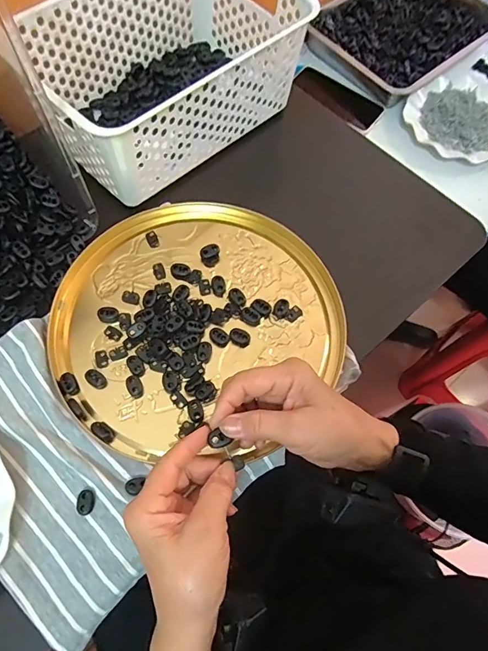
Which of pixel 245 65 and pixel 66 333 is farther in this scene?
pixel 245 65

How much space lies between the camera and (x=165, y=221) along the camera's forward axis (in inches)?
19.27

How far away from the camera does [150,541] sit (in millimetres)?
247

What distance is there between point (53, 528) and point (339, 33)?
2.921 ft

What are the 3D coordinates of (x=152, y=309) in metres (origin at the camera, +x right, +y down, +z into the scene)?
(-0.096, -0.013, 0.432)

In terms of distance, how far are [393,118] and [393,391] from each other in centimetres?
75.9

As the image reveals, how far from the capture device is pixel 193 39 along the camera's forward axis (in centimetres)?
64.6

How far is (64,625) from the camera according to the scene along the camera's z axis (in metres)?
0.300

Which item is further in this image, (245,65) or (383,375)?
(383,375)

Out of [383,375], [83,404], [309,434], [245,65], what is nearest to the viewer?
[309,434]

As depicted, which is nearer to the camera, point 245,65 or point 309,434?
point 309,434

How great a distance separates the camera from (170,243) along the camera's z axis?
485mm

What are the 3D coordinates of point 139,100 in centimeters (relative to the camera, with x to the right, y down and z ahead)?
(-13.6, -28.2, 57.3)

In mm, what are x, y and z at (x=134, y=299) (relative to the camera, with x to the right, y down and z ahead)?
(-118, -25, 444)

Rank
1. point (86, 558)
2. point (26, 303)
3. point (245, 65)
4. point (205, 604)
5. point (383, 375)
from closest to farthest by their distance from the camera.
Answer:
point (205, 604), point (86, 558), point (26, 303), point (245, 65), point (383, 375)

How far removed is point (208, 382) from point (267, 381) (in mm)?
111

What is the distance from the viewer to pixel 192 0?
615 mm

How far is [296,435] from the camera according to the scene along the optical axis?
0.935 ft

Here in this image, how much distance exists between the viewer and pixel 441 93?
2.552 ft

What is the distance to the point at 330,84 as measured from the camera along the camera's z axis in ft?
2.643

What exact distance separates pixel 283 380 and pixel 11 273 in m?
0.320

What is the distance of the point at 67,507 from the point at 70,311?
0.200 meters

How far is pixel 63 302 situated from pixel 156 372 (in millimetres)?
130
